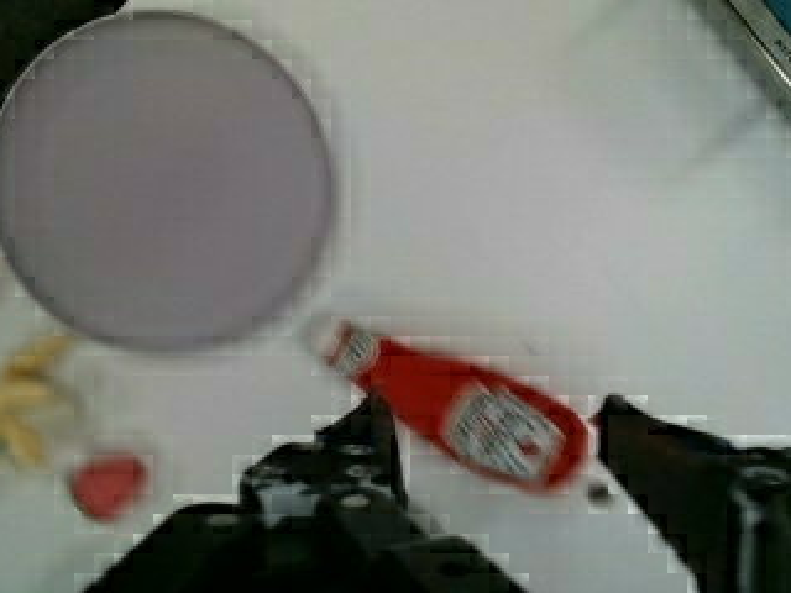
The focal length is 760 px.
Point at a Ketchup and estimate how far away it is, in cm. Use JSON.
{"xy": [512, 436], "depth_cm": 51.9}
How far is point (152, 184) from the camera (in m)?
0.546
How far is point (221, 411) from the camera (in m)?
0.556
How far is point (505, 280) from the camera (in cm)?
56.0
